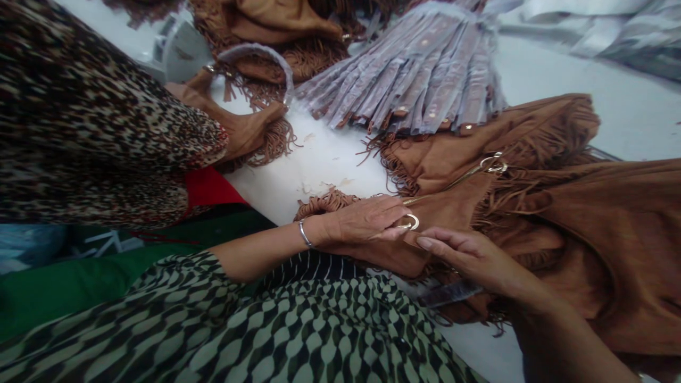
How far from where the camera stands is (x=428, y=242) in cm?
21.5

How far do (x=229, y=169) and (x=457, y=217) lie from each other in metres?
0.55

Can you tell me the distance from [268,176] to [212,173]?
0.12 meters

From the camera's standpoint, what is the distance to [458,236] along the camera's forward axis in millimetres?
201

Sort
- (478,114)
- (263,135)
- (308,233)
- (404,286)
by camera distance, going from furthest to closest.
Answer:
(263,135) → (404,286) → (478,114) → (308,233)

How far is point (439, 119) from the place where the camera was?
1.052 feet

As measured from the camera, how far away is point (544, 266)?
0.28 metres

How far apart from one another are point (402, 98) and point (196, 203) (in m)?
0.51

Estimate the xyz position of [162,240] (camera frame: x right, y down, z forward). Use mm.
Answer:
(-1283, 488, 1268)

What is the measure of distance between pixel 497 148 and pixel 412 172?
0.483ft

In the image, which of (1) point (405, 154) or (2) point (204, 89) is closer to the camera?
(1) point (405, 154)

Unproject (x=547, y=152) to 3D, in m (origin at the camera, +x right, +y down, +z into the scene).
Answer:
(0.355, -0.087, 0.279)

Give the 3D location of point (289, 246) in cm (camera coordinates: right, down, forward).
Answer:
(-6.0, 10.1, 23.4)

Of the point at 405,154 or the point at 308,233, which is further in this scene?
the point at 405,154

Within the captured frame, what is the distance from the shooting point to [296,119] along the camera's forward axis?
464 millimetres

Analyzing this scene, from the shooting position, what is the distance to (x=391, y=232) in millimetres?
232

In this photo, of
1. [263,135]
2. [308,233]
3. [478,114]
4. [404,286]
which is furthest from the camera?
[263,135]

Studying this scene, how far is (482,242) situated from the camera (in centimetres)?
18.6

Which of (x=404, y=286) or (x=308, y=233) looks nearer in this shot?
(x=308, y=233)

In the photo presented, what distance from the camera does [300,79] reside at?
0.45m

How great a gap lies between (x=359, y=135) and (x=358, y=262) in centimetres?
41.7

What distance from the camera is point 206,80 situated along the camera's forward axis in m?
0.46

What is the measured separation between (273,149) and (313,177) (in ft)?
0.47
